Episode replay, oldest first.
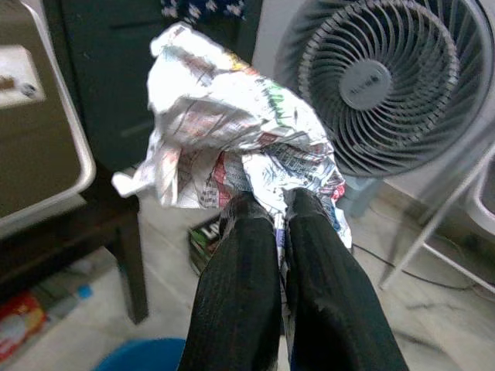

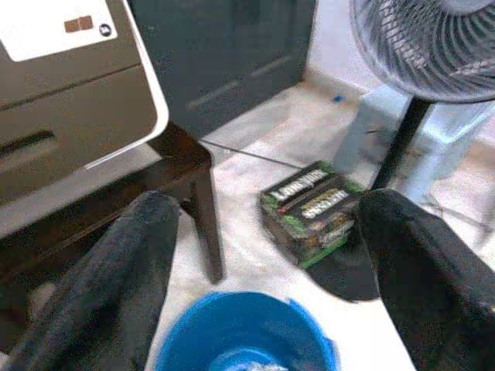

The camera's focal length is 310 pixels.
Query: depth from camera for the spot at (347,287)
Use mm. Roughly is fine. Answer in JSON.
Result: {"answer_mm": 788}
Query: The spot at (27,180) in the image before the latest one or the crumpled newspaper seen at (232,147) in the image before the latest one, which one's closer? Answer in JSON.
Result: {"answer": "crumpled newspaper seen at (232,147) in the image before the latest one"}
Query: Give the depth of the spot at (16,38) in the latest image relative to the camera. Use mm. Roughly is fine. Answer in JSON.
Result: {"answer_mm": 259}
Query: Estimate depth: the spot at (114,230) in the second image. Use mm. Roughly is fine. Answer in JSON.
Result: {"answer_mm": 71}
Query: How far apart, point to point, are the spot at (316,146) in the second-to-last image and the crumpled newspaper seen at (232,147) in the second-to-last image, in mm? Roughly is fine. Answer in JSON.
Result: {"answer_mm": 28}
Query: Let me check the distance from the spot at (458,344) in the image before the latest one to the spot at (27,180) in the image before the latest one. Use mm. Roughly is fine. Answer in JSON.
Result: {"answer_mm": 1082}
